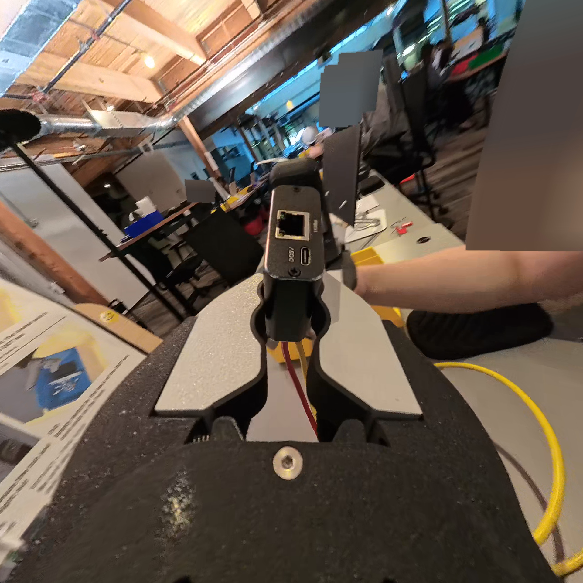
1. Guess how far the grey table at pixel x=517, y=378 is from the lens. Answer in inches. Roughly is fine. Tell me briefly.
From the lens, the grey table at pixel x=517, y=378 is about 13 in away.
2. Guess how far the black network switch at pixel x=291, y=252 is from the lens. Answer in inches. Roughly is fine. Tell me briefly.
From the lens, the black network switch at pixel x=291, y=252 is about 4 in away.
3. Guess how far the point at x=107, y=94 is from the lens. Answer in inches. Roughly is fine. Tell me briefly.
From the lens, the point at x=107, y=94 is about 155 in away.
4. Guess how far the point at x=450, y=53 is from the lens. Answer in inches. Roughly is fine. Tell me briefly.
From the lens, the point at x=450, y=53 is about 144 in away.
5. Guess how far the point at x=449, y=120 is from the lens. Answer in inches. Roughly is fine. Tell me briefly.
From the lens, the point at x=449, y=120 is about 154 in away.
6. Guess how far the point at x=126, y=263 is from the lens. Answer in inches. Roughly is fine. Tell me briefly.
From the lens, the point at x=126, y=263 is about 71 in away.
